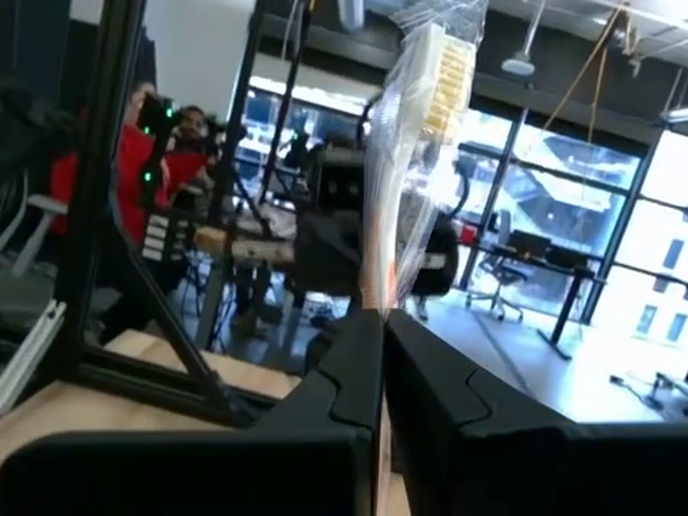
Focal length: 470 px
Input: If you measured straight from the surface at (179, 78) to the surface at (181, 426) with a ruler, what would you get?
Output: 11 feet.
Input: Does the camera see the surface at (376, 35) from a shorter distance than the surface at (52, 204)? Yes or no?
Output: No.
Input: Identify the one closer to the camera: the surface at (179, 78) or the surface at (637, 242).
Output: The surface at (179, 78).
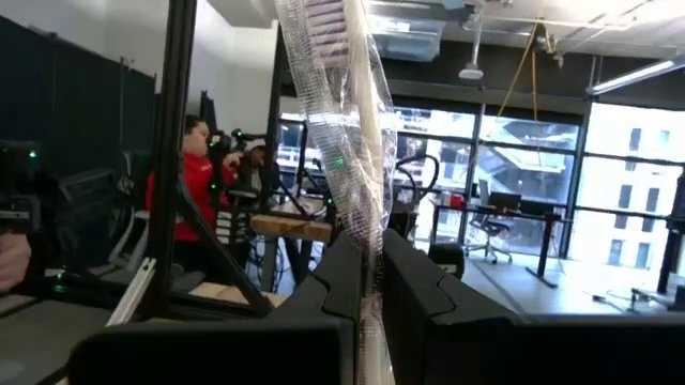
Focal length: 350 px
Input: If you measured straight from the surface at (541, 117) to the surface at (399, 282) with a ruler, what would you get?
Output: 16 feet.
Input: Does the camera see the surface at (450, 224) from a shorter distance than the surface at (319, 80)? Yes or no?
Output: No.
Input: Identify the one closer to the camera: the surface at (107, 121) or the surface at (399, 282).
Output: The surface at (399, 282).
